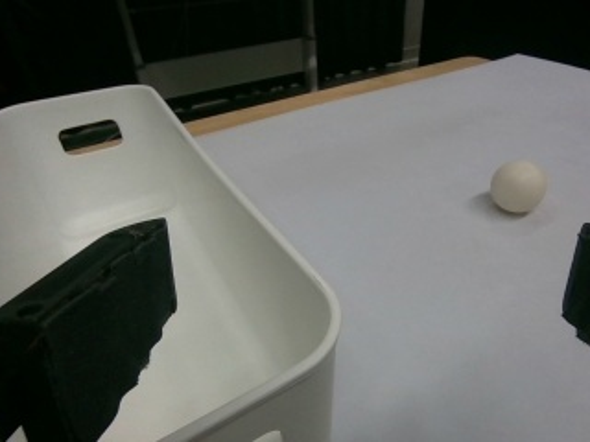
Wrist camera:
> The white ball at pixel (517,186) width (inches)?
Probably around 1.5in.
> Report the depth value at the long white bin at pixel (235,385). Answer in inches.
The long white bin at pixel (235,385) sits about 7.9in away.
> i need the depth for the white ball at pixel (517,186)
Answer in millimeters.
293mm, roughly.
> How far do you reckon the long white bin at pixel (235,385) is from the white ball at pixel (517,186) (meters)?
The distance is about 0.233m.
